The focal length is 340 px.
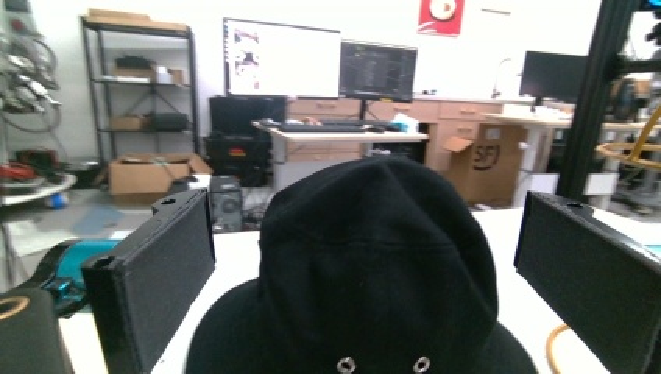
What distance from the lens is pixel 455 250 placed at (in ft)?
0.613

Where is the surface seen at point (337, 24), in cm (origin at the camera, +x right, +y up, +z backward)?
(6.0, 147.6, -305.8)

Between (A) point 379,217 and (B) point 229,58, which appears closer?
(A) point 379,217

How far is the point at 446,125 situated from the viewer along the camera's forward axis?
297.2 cm

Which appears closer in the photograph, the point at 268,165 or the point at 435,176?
the point at 435,176

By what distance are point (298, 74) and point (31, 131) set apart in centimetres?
219.7

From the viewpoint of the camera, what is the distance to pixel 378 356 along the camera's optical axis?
17.0 cm

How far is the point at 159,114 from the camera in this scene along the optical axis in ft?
9.158

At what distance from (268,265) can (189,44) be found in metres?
2.900

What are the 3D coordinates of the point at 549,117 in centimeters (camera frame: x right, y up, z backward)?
(144.3, 45.8, -221.9)

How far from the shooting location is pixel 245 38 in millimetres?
1628

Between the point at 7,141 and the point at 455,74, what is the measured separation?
386.2 centimetres

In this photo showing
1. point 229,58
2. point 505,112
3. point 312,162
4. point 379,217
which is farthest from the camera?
point 505,112

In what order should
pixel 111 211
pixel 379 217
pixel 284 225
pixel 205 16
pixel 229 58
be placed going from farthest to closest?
pixel 205 16
pixel 111 211
pixel 229 58
pixel 284 225
pixel 379 217

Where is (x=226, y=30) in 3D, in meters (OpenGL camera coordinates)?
(-0.490, 0.738, -1.587)

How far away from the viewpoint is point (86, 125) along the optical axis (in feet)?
8.796

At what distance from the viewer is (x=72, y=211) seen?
86.40 inches

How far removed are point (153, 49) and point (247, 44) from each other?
1601 millimetres

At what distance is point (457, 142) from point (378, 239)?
9.175ft

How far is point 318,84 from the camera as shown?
1827 mm

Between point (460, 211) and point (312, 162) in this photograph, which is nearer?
point (460, 211)

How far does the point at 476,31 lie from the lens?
11.281ft

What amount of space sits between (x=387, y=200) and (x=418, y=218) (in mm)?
20
